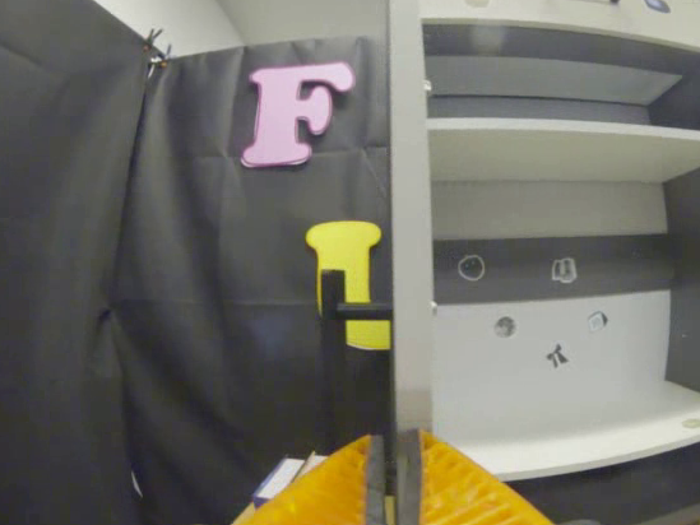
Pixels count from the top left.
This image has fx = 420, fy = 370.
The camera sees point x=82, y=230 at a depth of 770 millimeters.
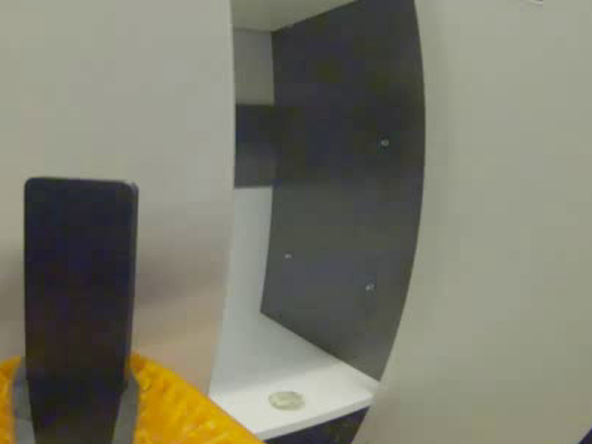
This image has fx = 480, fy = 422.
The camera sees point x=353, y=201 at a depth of 507 millimeters.
